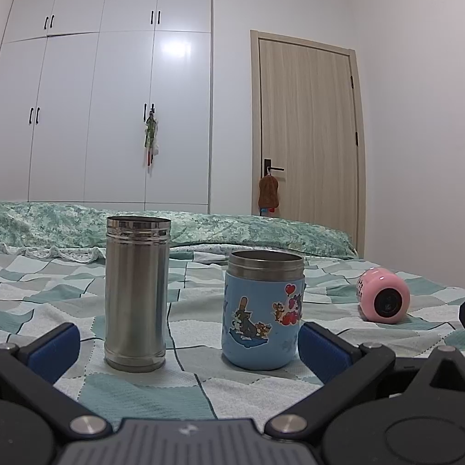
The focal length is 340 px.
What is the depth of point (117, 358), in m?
0.32
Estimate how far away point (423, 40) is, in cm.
154.8
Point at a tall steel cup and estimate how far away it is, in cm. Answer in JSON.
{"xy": [137, 299], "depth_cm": 31.5}
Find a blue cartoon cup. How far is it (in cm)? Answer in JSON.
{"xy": [263, 310], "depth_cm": 31.1}
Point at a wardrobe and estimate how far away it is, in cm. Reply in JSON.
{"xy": [118, 95], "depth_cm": 228.6}
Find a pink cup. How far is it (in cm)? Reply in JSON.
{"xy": [382, 295], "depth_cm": 45.1}
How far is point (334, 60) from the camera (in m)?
2.37
